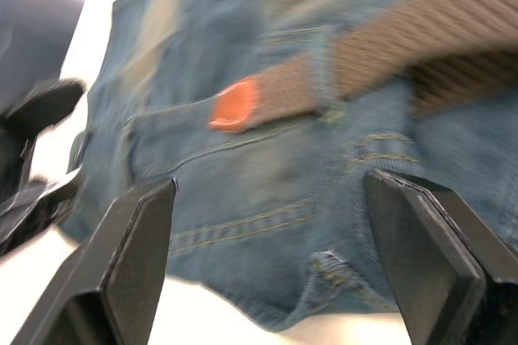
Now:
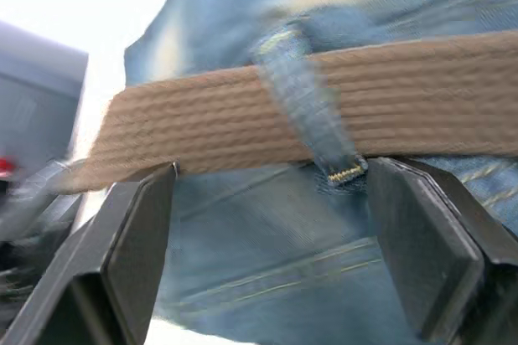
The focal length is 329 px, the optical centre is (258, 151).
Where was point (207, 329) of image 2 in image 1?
hidden
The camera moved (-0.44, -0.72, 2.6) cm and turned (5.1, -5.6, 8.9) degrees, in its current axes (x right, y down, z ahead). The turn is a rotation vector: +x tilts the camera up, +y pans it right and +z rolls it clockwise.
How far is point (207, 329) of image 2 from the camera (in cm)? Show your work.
Same point in image 1: hidden, so can't triangulate
Depth by eye: about 12.8 cm
